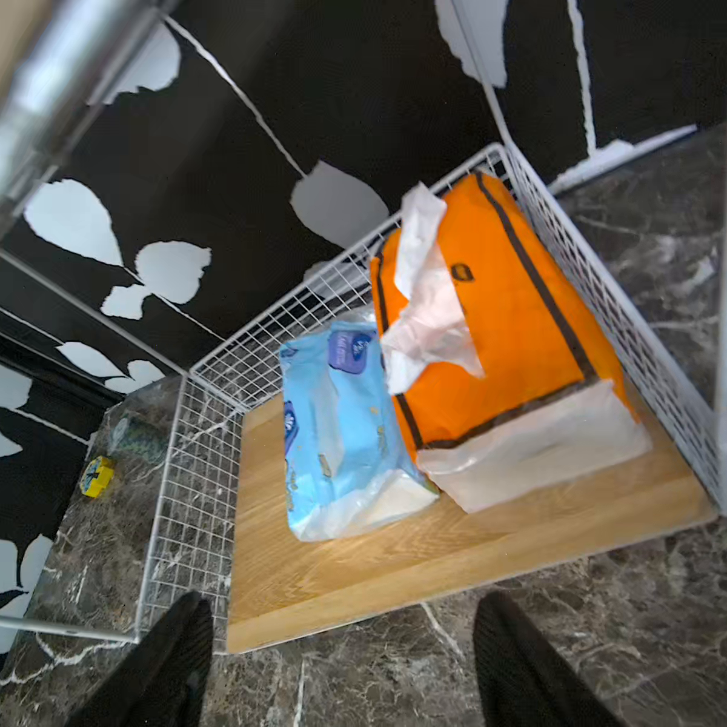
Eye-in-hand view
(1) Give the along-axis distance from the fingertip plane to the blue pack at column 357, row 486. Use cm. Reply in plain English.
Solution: The along-axis distance from the fingertips to the blue pack works out to 10.8 cm.
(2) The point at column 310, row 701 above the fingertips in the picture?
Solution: No.
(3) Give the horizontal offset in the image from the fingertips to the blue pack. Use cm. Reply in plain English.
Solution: In the left-right direction, the blue pack is displaced from the claw by 0.9 cm to the right.
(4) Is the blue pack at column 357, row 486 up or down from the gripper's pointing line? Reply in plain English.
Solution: To aim directly at the blue pack at column 357, row 486, the end effector must shift, in its own frame, down.
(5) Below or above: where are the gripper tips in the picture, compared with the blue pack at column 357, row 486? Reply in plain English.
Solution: The gripper tips appear below the blue pack at column 357, row 486 in the picture.
